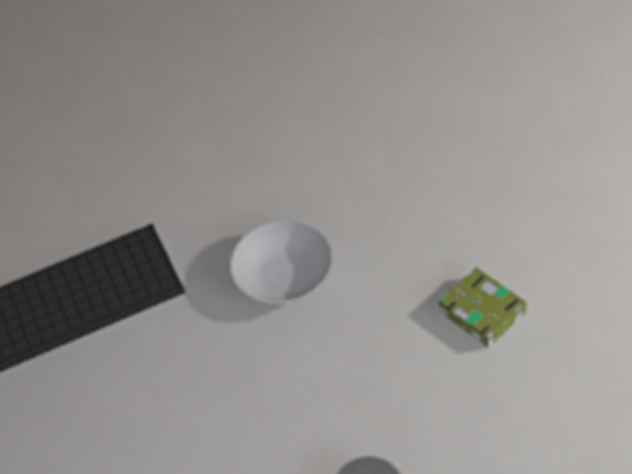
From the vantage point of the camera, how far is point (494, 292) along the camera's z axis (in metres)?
1.437

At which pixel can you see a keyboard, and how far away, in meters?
(16, 322), 1.500 meters

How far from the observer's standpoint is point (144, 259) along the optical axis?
5.060 ft

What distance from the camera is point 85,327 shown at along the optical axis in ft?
4.878

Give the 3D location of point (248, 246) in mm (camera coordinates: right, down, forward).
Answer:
(-92, 14, 1530)

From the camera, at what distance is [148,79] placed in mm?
1786

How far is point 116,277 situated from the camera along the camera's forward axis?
1.529 metres

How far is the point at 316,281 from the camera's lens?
1.495 m

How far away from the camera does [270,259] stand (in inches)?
60.44

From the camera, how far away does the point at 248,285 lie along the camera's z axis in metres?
1.498
